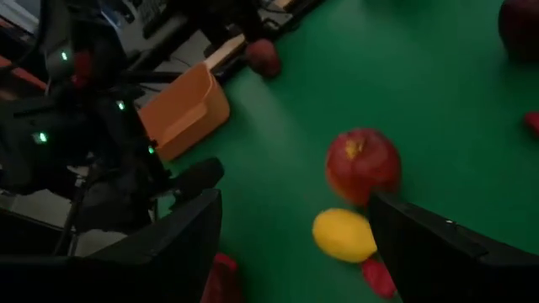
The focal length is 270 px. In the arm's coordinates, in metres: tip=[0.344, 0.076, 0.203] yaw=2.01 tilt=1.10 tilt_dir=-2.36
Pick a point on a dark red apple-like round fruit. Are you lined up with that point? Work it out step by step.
Dark red apple-like round fruit: at (364, 159)
Spot straight below the gripper: (409, 287)
Error right in the picture ~ 0.003 m
Error up in the picture ~ 0.097 m
Picture right, in the arm's axes = (cos(yaw), sin(yaw)) = (cos(2.01), sin(2.01)) = (-0.425, 0.905)
Picture up, in the arm's axes = (-sin(yaw), cos(yaw)) = (-0.905, -0.425)
Move = error right * picture right + error up * picture up = 0.003 * (-0.425, 0.905) + 0.097 * (-0.905, -0.425) = (-0.089, -0.039) m
Goal = tip + move = (0.344, 0.076) + (-0.089, -0.039) = (0.255, 0.037) m
Distance to move = sqrt((-0.089)**2 + (-0.039)**2) = 0.097 m
Lined up (within 0.02 m)? 0.097 >= 0.02, so no
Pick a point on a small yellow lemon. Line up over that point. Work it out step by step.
Small yellow lemon: at (341, 227)
Spot straight below the gripper: (409, 287)
Error right in the picture ~ -0.039 m
Error up in the picture ~ 0.050 m
Picture right, in the arm's axes = (cos(yaw), sin(yaw)) = (cos(2.01), sin(2.01)) = (-0.425, 0.905)
Picture up, in the arm's axes = (-sin(yaw), cos(yaw)) = (-0.905, -0.425)
Move = error right * picture right + error up * picture up = -0.039 * (-0.425, 0.905) + 0.050 * (-0.905, -0.425) = (-0.029, -0.057) m
Goal = tip + move = (0.344, 0.076) + (-0.029, -0.057) = (0.315, 0.019) m
Distance to move = sqrt((-0.029)**2 + (-0.057)**2) = 0.064 m
Lined up before the move (within 0.02 m)? 0.064 >= 0.02, so no
